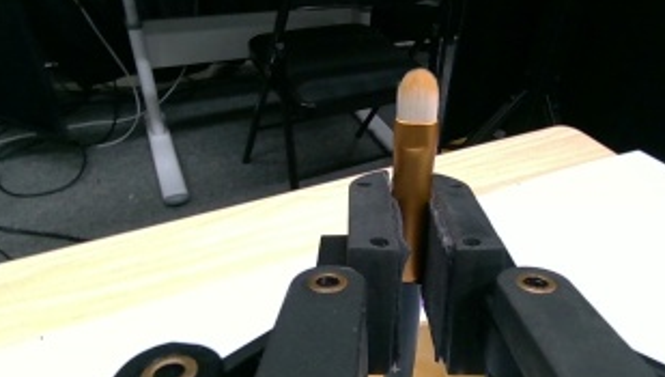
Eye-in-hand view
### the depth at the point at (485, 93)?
138.6 centimetres

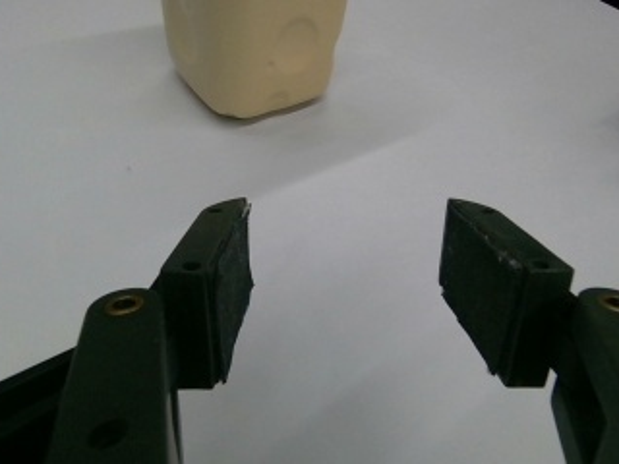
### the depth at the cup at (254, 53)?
20.6 centimetres

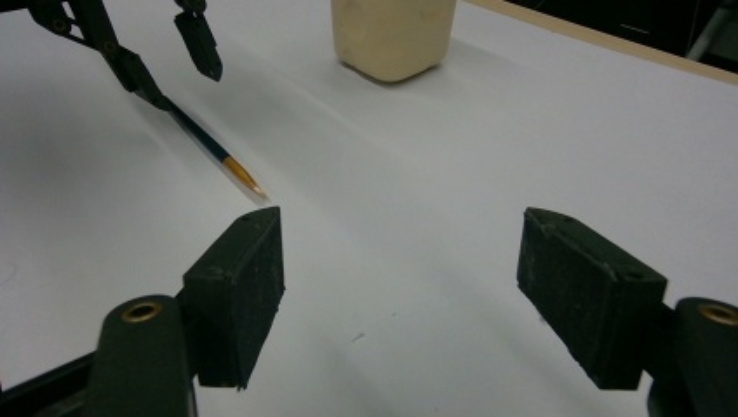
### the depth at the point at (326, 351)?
15.8 centimetres

